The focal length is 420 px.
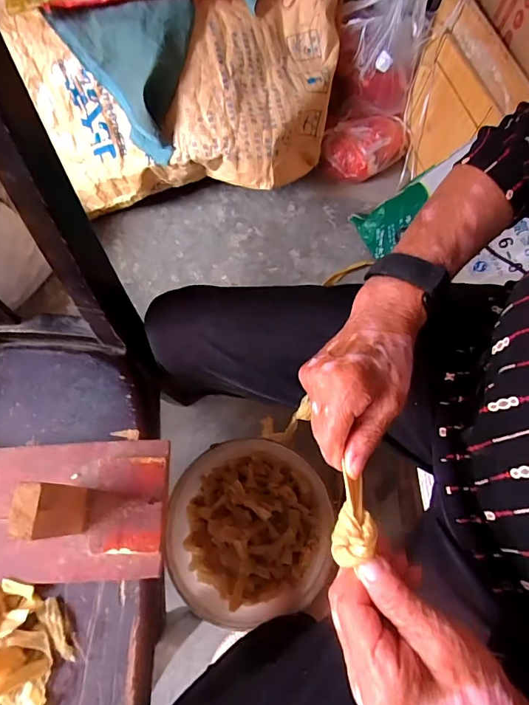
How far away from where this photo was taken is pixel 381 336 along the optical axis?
0.295 m

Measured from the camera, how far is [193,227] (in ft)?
3.348

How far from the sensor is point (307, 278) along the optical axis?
3.140 ft

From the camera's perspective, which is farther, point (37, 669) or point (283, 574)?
point (283, 574)

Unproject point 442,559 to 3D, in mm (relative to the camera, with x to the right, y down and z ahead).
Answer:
(157, 181, 386)

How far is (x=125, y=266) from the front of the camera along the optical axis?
991 millimetres

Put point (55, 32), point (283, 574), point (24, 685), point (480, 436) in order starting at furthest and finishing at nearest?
point (55, 32)
point (283, 574)
point (24, 685)
point (480, 436)

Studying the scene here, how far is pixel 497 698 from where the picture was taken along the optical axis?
0.231 m

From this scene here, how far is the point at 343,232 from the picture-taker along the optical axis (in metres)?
1.020

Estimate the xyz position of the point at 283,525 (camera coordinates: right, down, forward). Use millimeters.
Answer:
(30, 260, 672)

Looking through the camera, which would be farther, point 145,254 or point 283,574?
point 145,254

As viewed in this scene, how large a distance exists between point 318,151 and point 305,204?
13.1 cm

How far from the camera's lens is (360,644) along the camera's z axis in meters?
0.244

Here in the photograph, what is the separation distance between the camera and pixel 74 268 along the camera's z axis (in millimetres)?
343

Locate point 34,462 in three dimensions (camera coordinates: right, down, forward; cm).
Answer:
(-22.2, 10.4, 42.6)

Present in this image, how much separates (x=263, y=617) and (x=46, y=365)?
1.501ft

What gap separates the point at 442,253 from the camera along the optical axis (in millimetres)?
318

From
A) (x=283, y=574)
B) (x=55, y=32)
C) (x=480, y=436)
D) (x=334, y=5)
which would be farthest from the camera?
(x=334, y=5)

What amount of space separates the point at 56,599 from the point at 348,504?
0.295m

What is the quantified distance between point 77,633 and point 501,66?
43.11 inches

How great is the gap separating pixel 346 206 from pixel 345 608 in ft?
3.156

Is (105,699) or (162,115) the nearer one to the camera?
(105,699)

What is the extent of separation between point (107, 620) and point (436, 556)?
0.297 meters
